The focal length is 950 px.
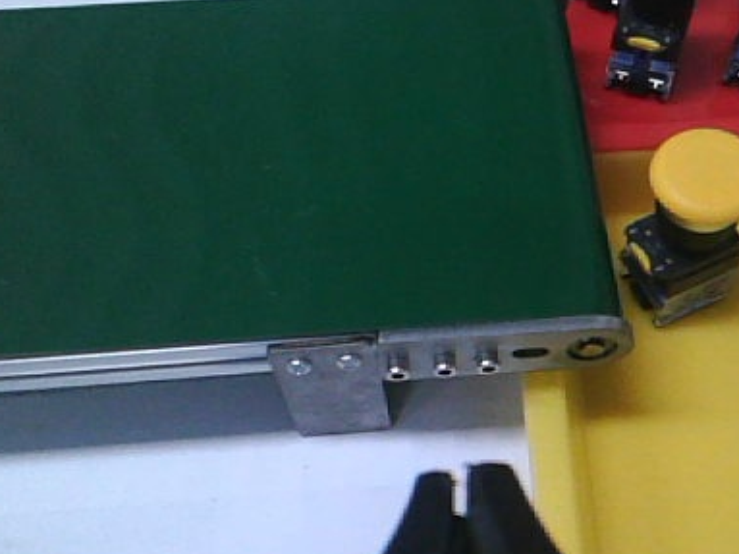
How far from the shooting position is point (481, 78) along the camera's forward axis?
342 mm

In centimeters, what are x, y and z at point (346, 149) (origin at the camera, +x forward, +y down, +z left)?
(33.0, -4.4, 0.8)

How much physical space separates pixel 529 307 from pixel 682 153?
76 millimetres

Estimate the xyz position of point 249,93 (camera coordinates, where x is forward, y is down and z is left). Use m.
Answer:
(0.346, -0.065, 0.042)

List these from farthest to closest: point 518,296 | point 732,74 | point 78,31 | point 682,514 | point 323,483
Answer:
point 732,74, point 78,31, point 323,483, point 682,514, point 518,296

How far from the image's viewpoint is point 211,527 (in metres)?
0.34

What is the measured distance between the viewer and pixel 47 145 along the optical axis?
0.34m

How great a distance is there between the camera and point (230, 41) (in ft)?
1.18

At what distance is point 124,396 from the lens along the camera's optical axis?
369 millimetres

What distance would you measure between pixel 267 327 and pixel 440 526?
0.20 m

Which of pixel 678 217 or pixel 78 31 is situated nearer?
pixel 678 217

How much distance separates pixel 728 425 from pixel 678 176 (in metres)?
0.10

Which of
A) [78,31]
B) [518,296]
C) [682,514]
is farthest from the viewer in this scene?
[78,31]

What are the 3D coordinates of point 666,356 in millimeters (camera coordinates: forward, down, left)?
(352, 30, -113)

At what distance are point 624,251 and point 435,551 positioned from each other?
0.28 m

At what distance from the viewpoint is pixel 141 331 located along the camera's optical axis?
30.0 cm

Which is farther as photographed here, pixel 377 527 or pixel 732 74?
pixel 732 74

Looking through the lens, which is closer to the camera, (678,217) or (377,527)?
(678,217)

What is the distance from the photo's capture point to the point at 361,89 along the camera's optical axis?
343 mm

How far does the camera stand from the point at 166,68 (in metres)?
0.35

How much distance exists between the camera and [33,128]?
344 mm

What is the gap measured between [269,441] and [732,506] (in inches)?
6.57

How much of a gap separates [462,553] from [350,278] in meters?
0.21
